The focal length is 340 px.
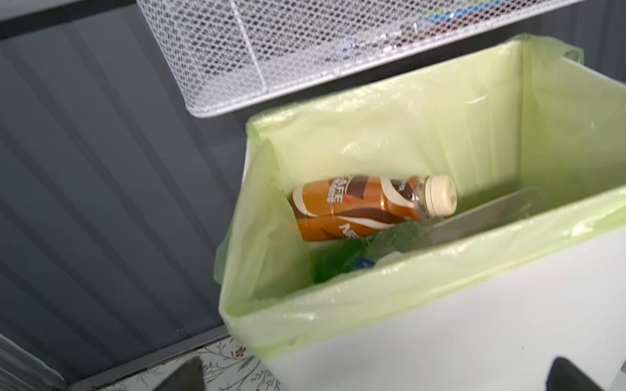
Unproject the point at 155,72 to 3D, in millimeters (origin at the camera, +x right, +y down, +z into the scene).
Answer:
(-161, -122, 394)

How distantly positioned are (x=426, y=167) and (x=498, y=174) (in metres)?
0.096

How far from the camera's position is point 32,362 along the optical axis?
59.6 cm

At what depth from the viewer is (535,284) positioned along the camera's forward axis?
0.179m

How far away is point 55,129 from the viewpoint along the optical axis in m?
0.417

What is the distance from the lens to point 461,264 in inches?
6.45

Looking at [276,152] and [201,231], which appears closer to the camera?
[276,152]

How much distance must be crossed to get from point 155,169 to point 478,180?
39.1 centimetres

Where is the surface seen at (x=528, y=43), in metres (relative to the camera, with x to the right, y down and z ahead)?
(0.203, -0.134, 0.290)

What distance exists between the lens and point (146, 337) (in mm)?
615

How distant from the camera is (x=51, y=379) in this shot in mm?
620

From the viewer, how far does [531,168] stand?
1.130 ft

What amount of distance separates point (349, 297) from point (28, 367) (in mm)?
628

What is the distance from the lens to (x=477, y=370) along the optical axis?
230 millimetres

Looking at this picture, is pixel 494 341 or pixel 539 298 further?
pixel 494 341

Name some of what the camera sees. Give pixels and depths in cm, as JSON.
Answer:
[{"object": "brown bottle", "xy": [361, 203], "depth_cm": 30.7}]

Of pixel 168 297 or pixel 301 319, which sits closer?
pixel 301 319

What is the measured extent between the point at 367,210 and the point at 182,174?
0.861 ft
